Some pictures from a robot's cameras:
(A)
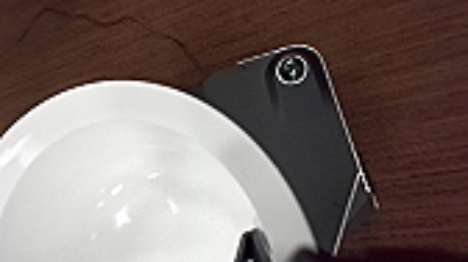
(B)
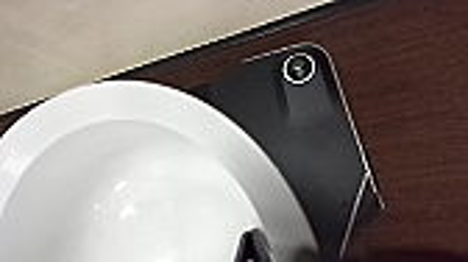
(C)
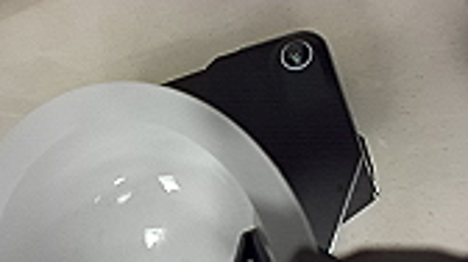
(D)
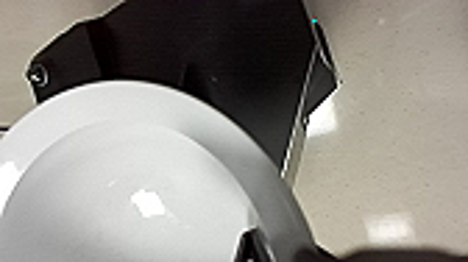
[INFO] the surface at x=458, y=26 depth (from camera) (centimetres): 55.6
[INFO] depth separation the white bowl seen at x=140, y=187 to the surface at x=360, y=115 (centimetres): 50.6
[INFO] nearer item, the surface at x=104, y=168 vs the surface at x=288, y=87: surface at x=104, y=168
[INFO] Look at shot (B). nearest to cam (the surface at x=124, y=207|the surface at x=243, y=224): surface at x=243, y=224
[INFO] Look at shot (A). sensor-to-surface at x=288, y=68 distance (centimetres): 44.9
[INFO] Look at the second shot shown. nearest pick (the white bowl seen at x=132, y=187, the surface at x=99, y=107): surface at x=99, y=107
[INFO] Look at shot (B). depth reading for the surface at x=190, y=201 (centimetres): 15.7
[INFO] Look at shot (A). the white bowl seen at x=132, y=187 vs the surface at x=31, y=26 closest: white bowl seen at x=132, y=187
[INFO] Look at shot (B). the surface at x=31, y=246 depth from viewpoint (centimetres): 15.3
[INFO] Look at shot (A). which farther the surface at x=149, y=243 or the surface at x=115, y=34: surface at x=115, y=34
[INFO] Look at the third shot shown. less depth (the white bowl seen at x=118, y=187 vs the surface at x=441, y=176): white bowl seen at x=118, y=187
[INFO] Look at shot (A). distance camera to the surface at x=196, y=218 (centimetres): 15.4
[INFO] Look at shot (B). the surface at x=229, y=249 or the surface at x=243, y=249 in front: surface at x=243, y=249
